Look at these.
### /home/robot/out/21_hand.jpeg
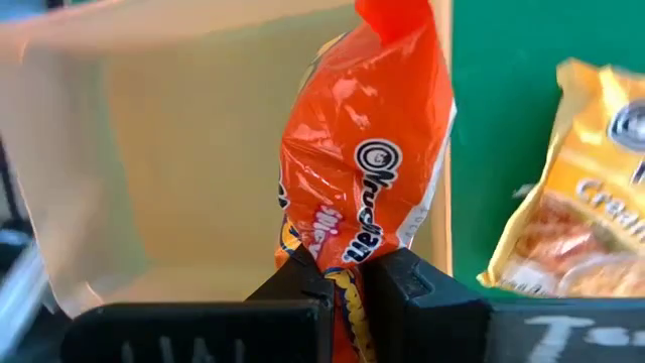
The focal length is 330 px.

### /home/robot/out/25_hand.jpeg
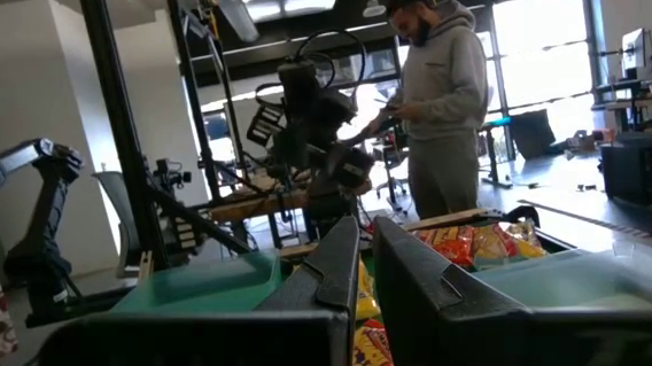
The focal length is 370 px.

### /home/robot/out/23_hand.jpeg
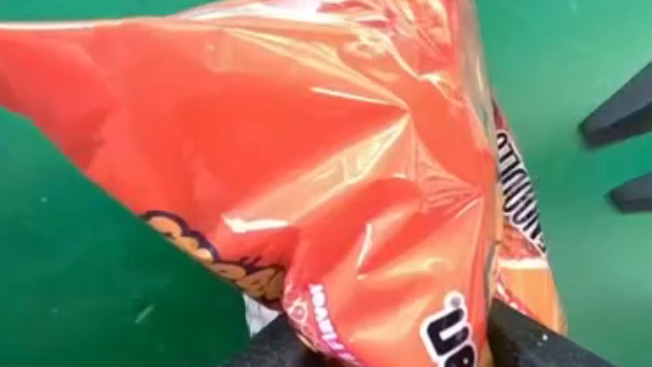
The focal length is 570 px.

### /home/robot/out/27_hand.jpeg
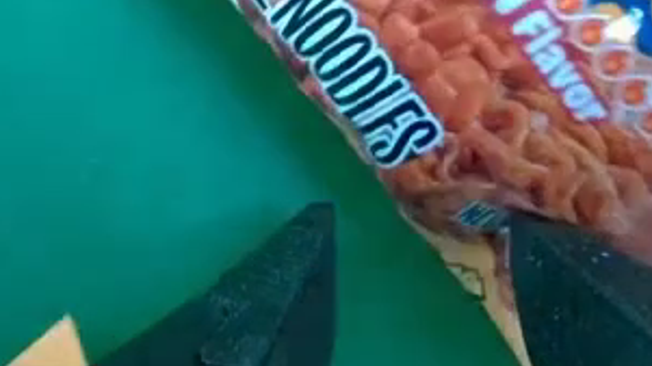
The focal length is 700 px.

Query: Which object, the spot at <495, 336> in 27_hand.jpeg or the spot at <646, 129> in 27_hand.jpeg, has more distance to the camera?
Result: The spot at <495, 336> in 27_hand.jpeg
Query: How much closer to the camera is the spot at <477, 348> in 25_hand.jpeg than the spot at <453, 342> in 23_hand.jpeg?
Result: 1.1 inches
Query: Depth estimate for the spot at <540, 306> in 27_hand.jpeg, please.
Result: 3.6 inches
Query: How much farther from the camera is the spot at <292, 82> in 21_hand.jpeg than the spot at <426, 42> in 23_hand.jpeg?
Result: 4.8 inches
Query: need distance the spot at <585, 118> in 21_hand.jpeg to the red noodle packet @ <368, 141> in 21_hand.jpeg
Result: 5.3 inches
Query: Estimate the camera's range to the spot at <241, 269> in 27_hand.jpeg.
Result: 3.3 inches
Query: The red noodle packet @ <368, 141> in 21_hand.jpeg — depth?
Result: 2.9 inches
